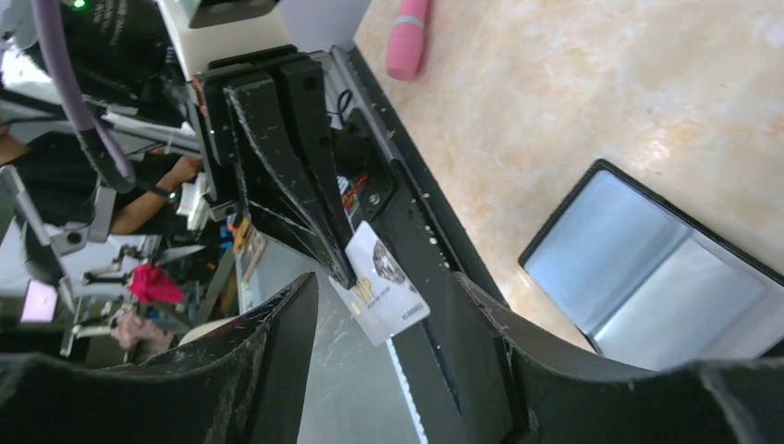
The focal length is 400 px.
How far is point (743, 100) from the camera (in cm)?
23.2
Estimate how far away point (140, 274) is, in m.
2.60
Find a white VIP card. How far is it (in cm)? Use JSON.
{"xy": [385, 302], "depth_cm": 21.3}
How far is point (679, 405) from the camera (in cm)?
3.7
